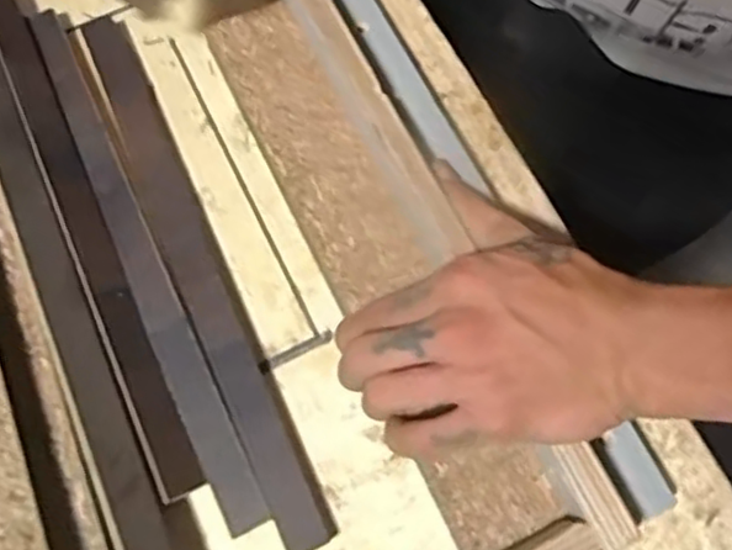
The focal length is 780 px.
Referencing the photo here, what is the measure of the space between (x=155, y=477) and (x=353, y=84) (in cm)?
21.4

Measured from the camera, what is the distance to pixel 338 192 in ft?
1.342

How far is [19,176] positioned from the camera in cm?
39.4

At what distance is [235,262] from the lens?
41.5cm

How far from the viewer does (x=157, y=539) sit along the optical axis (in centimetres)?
35.8

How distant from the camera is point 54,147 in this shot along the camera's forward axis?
1.342ft

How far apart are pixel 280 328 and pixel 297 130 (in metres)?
0.107

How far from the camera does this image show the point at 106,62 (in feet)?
1.440

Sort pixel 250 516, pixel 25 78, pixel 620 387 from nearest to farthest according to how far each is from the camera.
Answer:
pixel 620 387 → pixel 250 516 → pixel 25 78

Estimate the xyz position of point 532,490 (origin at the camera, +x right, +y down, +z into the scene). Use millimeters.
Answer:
(75, 96, 373)

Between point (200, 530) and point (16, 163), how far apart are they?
20.6 cm

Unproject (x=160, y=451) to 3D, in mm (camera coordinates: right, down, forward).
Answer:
(-96, 81, 372)

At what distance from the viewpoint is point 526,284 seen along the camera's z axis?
340mm

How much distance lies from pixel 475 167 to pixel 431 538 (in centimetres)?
19.0

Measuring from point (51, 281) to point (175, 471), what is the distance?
110 millimetres

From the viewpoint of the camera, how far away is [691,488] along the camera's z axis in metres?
0.397

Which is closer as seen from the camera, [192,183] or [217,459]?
[217,459]

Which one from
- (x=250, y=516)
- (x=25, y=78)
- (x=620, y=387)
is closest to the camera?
(x=620, y=387)

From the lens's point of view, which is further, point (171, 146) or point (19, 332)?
point (171, 146)

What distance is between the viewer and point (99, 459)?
1.181 ft

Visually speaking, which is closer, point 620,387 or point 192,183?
point 620,387

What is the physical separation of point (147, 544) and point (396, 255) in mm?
176

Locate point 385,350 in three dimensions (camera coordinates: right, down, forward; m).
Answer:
(0.008, 0.031, 0.341)
